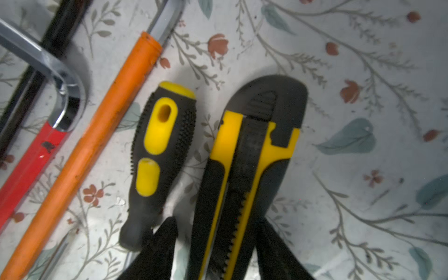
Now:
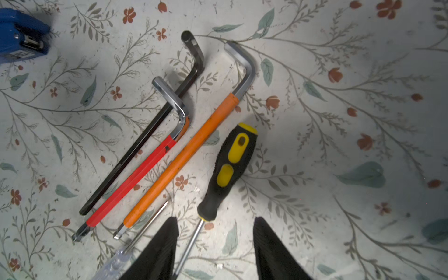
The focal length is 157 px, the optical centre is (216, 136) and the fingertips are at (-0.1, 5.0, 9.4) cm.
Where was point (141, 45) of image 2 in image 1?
out of view
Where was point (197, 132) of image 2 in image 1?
[98, 110]
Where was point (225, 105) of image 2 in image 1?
[136, 55]
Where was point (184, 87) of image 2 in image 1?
[57, 32]
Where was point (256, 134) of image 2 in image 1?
[193, 99]
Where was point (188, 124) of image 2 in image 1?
[86, 98]
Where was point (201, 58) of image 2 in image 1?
out of view
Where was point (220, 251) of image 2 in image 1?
out of view
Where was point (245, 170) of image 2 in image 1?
[189, 160]
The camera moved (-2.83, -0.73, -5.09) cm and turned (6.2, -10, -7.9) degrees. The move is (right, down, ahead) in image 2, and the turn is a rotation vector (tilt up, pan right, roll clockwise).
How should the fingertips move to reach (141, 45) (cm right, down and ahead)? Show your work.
Same point in image 1: out of view, so can't triangulate
Depth by eye ≈ 16.6 cm
Right of the camera ≈ -7.9 cm
Down from the camera ≈ -9.1 cm
Offset = (right, down, depth) − fingertips = (-7.9, -9.1, 16.6) − (-0.1, 5.0, 9.4) = (-7.8, -14.1, 7.2) cm
If I closed now, would that point be between the fingertips? no
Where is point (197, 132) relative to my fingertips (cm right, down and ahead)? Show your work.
Same point in image 1: (98, 110)
Lens distortion: small
Corrected for the turn = (98, 110) rotated by (-6.2, 10, 7.9) degrees = (140, 117)
Parallax in x = 140 − 197 = -57 px
Pixels from centre = 140 − 216 = -76 px
Depth = (focal length × move right − pixels from centre × move ahead) / parallax = (157 × (-2.83) − (-76) × (-5.09)) / (-57) = (-444.31 − 386.84) / (-57) = -831.15 / (-57) = 14.6 cm
Right of the camera = (x − centre x) × depth / focal length = (197 − 216) × 14.6 / 157 = -1.8 cm
Down from the camera = (y − centre y) × depth / focal length = (132 − 136) × 14.6 / 157 = -0.4 cm
Offset = (right, down, depth) − fingertips = (-1.8, -0.4, 14.6) − (-0.1, 5.0, 9.4) = (-1.7, -5.4, 5.2) cm
If I closed now, would that point be between the fingertips? no
